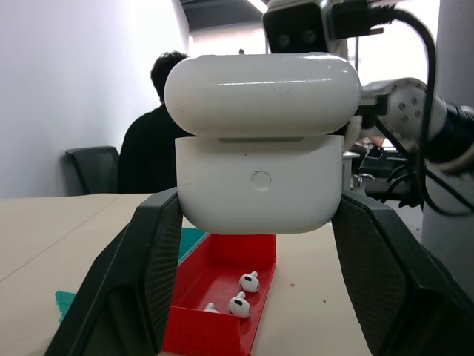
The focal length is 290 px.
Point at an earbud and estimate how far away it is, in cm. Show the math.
Pixel: (249, 283)
Endpoints: (247, 273), (250, 291)
Size in pixels = √((250 - 247)² + (291 - 273)²) = 18 px
Physical size ≈ 1.8 cm
Distance from the camera = focal length · physical size / size in pixels = 290 · 1.8 / 18 = 29.0 cm
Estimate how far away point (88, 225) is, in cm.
54.8
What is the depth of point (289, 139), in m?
0.083
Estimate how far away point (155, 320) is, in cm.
6.7
